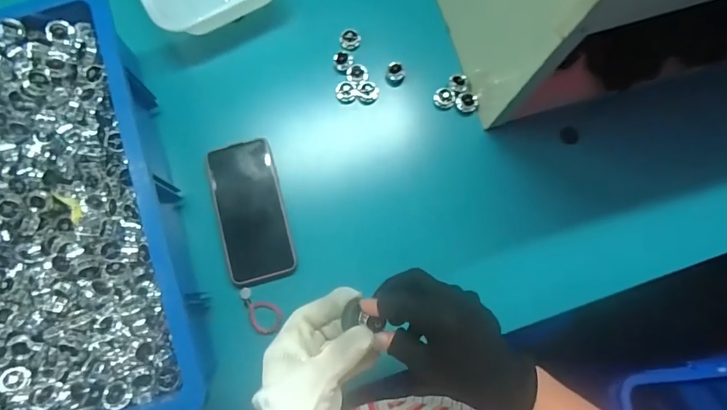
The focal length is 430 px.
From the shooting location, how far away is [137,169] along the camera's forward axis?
0.42 m

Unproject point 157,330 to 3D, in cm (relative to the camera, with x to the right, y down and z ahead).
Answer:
(-20.6, 12.5, 42.6)

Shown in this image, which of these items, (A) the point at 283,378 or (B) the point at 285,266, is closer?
(A) the point at 283,378

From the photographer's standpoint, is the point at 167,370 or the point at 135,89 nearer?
the point at 167,370

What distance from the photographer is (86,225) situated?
1.464 ft

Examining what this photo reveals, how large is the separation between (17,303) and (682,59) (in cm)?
84.2

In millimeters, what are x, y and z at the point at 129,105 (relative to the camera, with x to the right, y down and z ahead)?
(-247, -105, 442)

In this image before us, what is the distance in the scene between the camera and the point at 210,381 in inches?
19.04

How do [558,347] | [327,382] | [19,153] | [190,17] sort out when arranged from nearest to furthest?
1. [327,382]
2. [19,153]
3. [190,17]
4. [558,347]

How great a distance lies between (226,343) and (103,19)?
0.39 meters

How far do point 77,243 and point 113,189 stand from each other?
66 mm

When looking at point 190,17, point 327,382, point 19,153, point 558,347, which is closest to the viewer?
point 327,382

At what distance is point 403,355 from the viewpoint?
35.0cm

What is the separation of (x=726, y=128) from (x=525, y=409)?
0.51 metres

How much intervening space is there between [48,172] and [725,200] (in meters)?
0.82

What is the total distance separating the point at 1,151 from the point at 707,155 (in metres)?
0.86

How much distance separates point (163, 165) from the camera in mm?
532

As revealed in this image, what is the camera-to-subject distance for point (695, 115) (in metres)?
0.58

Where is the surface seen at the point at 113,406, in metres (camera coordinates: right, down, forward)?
(-0.236, 0.189, 0.403)

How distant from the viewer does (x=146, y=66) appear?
1.906ft

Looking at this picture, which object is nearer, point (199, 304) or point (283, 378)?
point (283, 378)

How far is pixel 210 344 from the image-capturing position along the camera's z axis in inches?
19.30

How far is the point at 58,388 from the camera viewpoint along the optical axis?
40.4 cm
